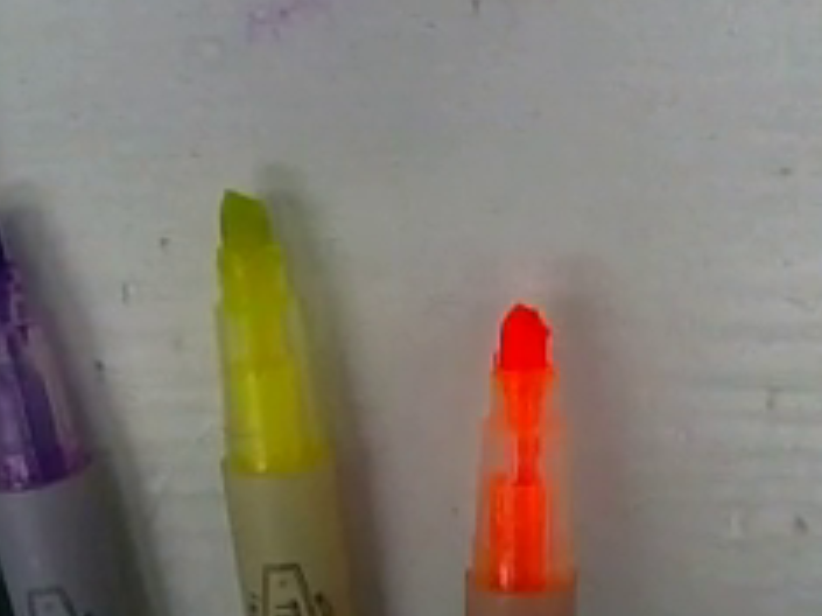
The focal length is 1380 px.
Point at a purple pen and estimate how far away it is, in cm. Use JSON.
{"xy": [50, 516], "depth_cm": 13.2}
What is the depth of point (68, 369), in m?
0.135
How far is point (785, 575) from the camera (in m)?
0.145
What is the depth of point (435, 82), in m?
0.126
